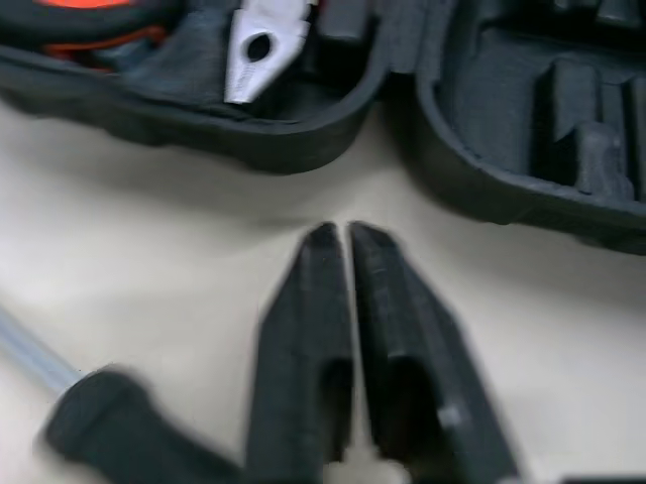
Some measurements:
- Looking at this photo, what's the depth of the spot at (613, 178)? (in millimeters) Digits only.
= 111
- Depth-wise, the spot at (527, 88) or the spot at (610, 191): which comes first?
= spot at (610, 191)
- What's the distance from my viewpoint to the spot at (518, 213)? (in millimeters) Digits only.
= 112
